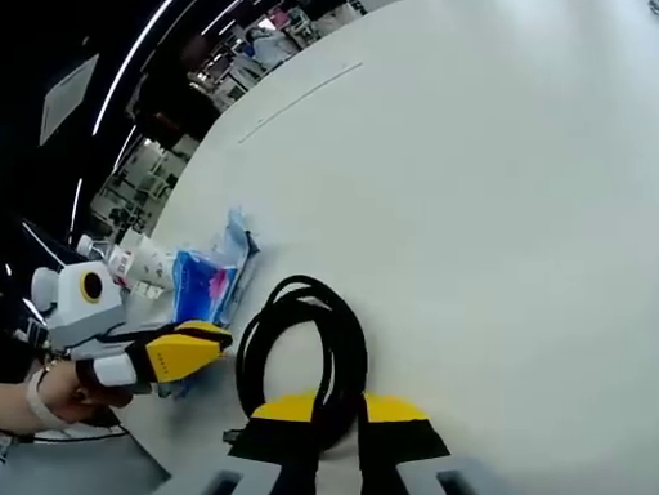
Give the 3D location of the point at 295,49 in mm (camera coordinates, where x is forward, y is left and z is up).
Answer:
(2446, 387, 2232)

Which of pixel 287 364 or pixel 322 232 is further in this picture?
pixel 322 232

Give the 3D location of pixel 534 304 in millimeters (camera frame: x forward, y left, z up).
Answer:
(96, -94, -24)

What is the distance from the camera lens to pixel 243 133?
21.69 inches

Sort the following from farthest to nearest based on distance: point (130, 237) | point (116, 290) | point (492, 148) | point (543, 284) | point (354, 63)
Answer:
point (130, 237) > point (354, 63) > point (116, 290) > point (492, 148) > point (543, 284)

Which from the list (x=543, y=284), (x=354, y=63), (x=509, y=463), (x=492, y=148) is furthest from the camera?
(x=354, y=63)

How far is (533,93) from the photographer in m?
0.148

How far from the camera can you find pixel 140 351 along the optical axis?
134 mm

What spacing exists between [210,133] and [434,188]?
1.047 m

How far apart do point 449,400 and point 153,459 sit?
39.7 centimetres

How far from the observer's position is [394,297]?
145 millimetres

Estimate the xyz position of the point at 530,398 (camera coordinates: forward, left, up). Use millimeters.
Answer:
(77, -85, -61)

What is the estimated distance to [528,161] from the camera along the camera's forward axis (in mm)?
130

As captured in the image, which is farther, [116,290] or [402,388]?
[116,290]

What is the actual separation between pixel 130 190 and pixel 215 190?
5418 mm

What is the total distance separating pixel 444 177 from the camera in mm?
164

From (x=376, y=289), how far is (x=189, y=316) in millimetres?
183

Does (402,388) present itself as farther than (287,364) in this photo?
No

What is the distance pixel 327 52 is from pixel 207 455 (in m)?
0.794

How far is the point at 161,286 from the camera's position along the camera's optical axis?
0.353 metres

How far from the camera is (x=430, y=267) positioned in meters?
0.141

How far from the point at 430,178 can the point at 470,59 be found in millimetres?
189

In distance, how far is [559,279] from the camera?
9.3 centimetres
